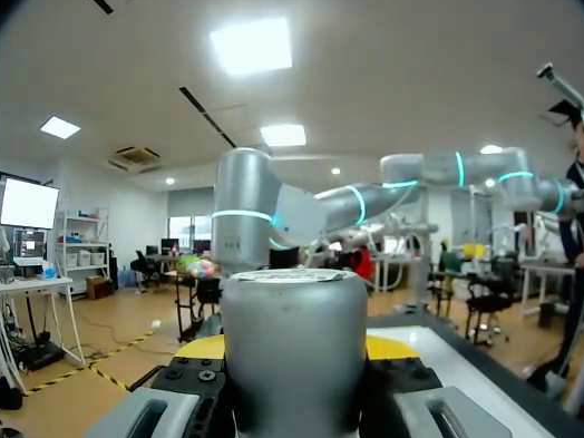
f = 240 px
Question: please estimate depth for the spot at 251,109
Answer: 262.9 centimetres.

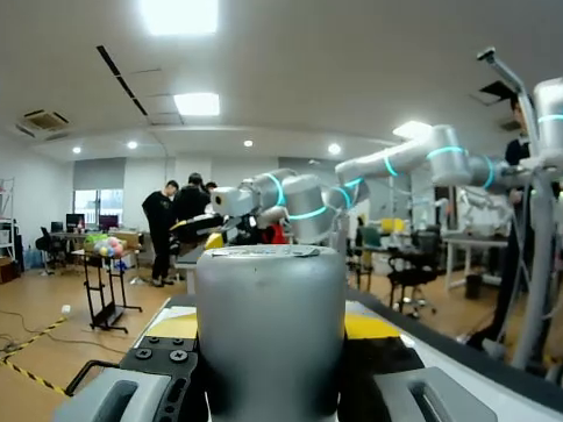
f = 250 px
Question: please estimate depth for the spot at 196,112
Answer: 324.5 centimetres.

